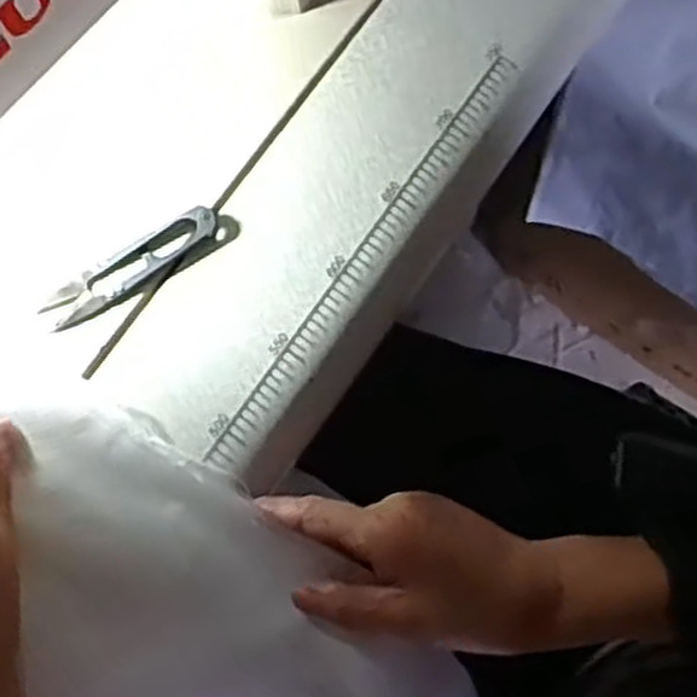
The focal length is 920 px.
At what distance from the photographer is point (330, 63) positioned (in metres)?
0.499

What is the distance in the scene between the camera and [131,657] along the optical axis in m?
0.442

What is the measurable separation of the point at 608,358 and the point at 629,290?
0.557ft

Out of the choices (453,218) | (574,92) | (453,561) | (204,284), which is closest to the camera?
(453,561)

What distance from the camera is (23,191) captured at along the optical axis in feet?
1.567

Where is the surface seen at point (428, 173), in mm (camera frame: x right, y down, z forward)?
(43, -95, 496)

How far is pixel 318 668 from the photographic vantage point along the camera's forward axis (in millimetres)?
452

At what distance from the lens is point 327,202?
19.40 inches

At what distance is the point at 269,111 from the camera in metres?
0.494

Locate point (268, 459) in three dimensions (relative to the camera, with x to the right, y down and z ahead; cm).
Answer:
(-4.0, 5.6, 47.1)

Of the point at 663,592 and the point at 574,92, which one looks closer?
the point at 663,592

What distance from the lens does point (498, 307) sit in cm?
129.5

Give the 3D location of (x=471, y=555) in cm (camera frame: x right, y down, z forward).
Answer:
(5.6, 9.4, 42.9)

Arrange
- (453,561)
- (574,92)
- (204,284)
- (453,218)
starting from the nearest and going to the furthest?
1. (453,561)
2. (204,284)
3. (574,92)
4. (453,218)

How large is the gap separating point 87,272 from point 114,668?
194 millimetres

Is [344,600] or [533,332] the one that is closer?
[344,600]

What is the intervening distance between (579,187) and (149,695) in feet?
2.054

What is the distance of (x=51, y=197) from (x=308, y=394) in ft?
0.556

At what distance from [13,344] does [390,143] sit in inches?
8.81

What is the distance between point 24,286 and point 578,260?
2.620ft

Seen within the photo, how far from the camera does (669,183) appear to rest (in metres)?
0.788

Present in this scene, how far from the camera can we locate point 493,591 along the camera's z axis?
0.427m

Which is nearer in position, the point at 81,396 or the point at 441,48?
the point at 81,396
